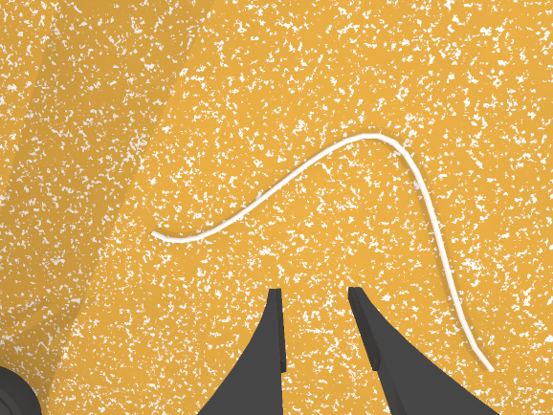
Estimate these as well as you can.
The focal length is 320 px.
**Say the depth of the spot at pixel 148,170.
[1] 63.3 centimetres
[2] 39.2 centimetres
[3] 24.3 centimetres**
3

**How much distance separates the camera from the spot at pixel 41,376?
[1] 9.0 centimetres
[2] 15.8 centimetres
[3] 27.8 centimetres**
3

**Estimate the distance between the camera and the spot at pixel 183,370.
[1] 55.0 centimetres
[2] 26.6 centimetres**
2

**For this image, determine the depth of the spot at pixel 101,108.
[1] 23.9 centimetres
[2] 11.4 centimetres
[3] 16.5 centimetres**
1

**Find the distance between the spot at pixel 374,189 and the camera.
[1] 13.5 centimetres
[2] 23.3 centimetres**
2

**what's the real distance the spot at pixel 101,108 to the spot at pixel 436,133
[1] 11.4 centimetres
[2] 5.4 centimetres
[3] 24.2 centimetres
[4] 2.5 centimetres**
3

**The spot at pixel 2,232 is how far from the camera?
[1] 26.1 centimetres
[2] 17.5 centimetres**
1

**The spot at pixel 436,133 is how far from the camera?
[1] 56.1 centimetres
[2] 22.4 centimetres
[3] 35.5 centimetres**
2

